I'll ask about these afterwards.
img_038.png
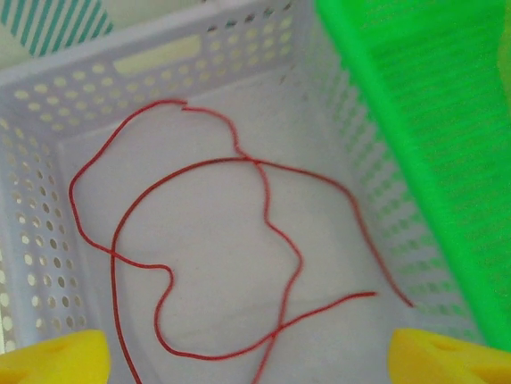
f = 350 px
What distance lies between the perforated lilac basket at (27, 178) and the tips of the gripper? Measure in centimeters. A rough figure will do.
~24 cm.

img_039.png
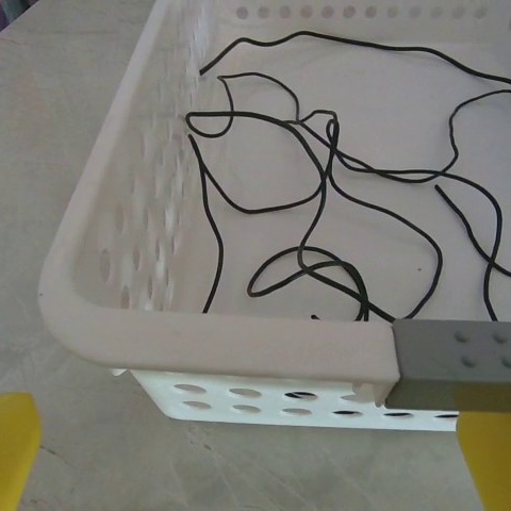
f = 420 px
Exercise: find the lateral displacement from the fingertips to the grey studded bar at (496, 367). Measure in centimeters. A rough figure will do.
Right by 4 cm.

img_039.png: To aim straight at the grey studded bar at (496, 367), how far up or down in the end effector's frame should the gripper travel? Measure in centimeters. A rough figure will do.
Up by 3 cm.

